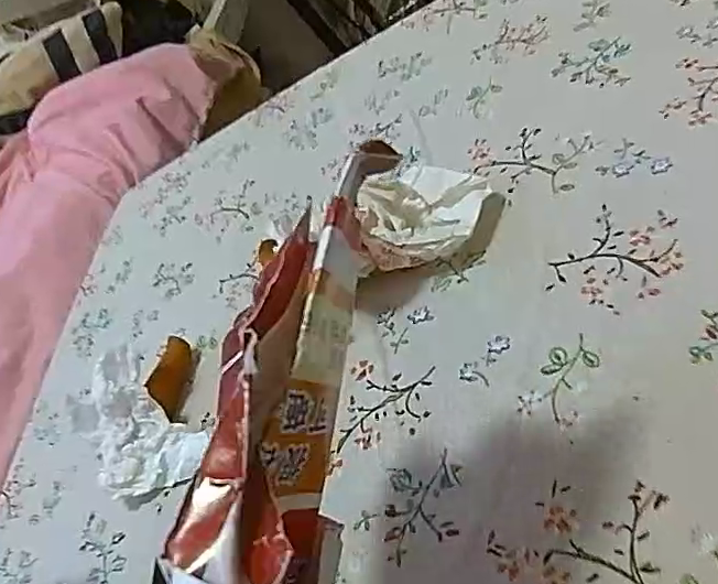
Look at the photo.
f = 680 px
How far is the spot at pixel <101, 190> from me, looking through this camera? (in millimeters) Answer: Approx. 640 mm
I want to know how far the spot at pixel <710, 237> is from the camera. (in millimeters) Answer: Approx. 221 mm
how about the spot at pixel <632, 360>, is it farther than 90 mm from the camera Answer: Yes
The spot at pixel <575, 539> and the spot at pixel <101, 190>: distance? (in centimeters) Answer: Approx. 58.4 cm
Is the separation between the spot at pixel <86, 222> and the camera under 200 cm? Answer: Yes
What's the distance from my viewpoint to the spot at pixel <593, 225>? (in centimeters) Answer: Approx. 26.1 cm
